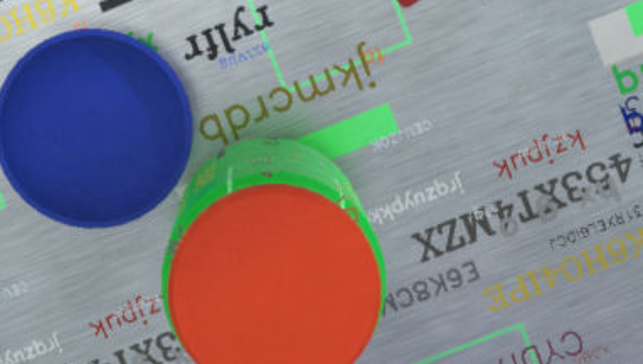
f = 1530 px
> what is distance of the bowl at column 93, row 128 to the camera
It's about 0.675 meters away.
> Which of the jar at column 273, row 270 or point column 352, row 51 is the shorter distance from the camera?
Should be the jar at column 273, row 270.
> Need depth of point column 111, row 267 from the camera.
Close to 0.688 meters.
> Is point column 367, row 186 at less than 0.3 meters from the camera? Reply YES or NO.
NO
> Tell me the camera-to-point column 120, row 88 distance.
Point column 120, row 88 sits about 0.673 meters away.
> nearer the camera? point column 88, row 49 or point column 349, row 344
Point column 349, row 344 is closer to the camera.
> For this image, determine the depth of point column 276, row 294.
The depth is 0.547 meters.
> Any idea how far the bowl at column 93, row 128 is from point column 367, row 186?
About 0.125 meters, straight-line.
